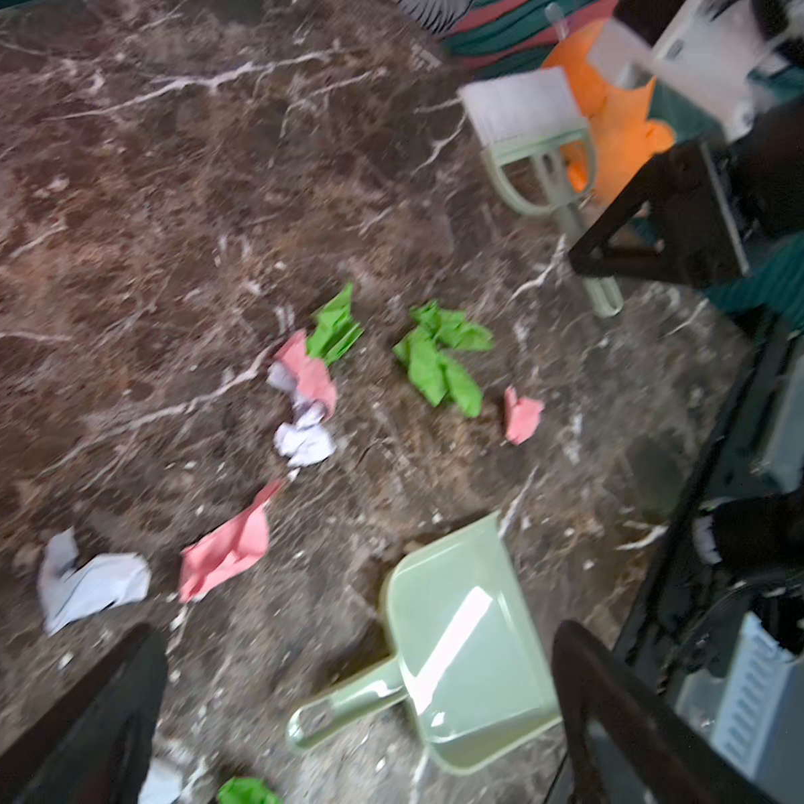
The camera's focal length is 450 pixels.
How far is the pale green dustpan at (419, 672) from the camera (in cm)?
30.4
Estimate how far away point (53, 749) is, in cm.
6.3
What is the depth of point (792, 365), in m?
0.506
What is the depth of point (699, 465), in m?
0.424
